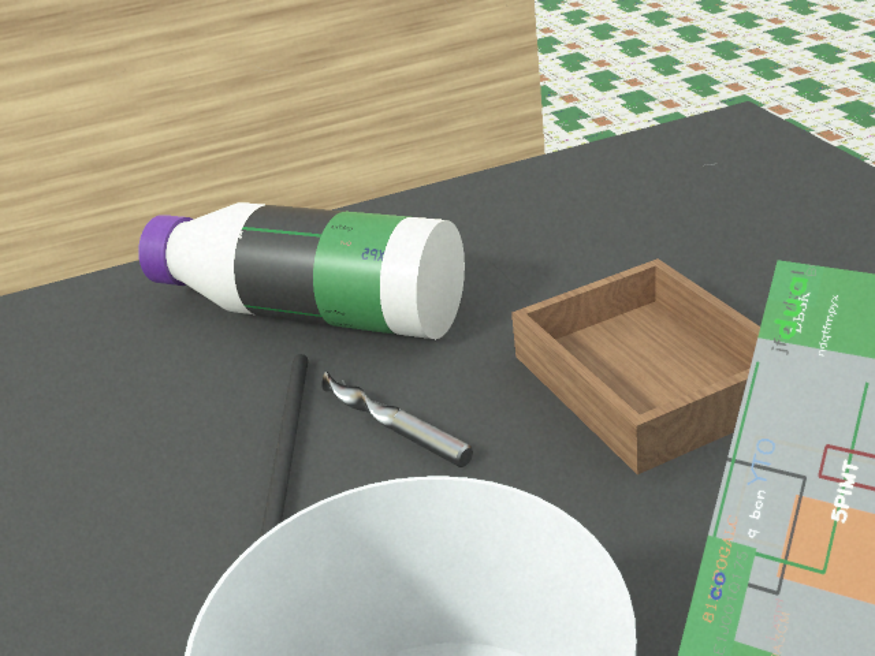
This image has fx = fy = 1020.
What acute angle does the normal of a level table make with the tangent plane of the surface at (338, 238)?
63°
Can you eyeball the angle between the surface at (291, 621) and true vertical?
1°
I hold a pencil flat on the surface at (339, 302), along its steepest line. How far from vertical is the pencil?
1°
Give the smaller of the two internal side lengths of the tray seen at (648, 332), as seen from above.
6 cm
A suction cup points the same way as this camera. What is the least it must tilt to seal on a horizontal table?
57°
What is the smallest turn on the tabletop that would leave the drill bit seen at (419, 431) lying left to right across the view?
45°
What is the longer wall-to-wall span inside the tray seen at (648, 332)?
7 cm
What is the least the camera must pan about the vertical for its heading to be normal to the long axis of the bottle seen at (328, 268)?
23°
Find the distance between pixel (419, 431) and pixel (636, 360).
9 cm
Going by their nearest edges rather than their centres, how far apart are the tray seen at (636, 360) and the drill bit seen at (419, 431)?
4 cm
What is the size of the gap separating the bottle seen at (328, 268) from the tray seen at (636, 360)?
3 cm
